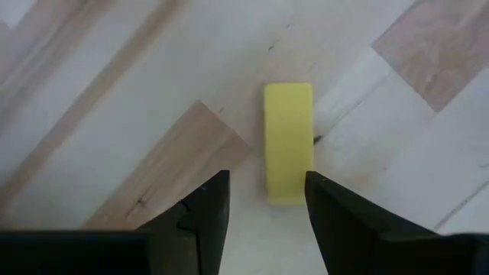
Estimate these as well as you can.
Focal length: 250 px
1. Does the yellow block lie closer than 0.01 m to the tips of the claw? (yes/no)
no
